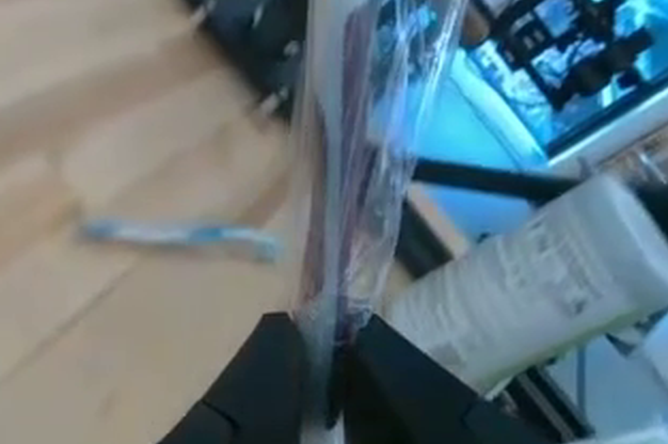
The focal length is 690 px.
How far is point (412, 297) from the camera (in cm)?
57.9
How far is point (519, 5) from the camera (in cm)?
201.8
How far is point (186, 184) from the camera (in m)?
0.508
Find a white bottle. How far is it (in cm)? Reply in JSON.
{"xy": [575, 276], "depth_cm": 48.7}
